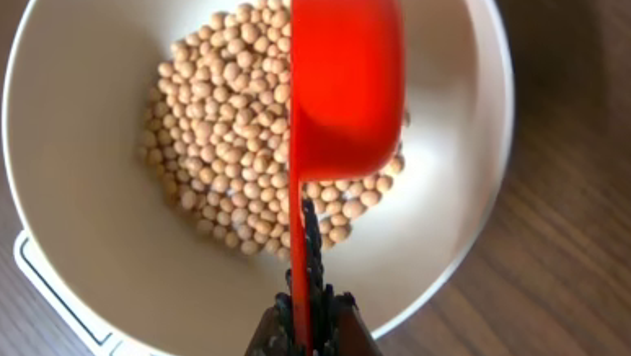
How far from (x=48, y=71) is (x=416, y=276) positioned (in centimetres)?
14.8

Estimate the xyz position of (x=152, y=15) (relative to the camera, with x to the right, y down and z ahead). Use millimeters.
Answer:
(-68, -68, 216)

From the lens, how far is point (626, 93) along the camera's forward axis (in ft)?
0.80

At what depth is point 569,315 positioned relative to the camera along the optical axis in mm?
245

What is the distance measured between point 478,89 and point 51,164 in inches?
5.97

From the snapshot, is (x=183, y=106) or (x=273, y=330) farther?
(x=183, y=106)

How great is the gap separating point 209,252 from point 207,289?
0.075ft

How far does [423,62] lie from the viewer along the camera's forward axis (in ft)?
0.67

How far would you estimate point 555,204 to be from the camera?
24.7 centimetres

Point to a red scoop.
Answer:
(346, 59)

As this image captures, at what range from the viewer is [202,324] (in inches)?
7.17

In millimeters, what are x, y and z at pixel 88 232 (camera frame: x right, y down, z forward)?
(-83, 20, 192)

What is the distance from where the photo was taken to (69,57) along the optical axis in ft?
0.64

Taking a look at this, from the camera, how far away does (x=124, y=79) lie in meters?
0.22

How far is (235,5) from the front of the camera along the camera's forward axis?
8.88 inches

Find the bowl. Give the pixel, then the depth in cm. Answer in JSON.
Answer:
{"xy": [72, 77], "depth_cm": 19.8}

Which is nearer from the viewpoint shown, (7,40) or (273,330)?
(273,330)

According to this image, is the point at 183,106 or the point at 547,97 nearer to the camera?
the point at 183,106

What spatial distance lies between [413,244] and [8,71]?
15.2 cm
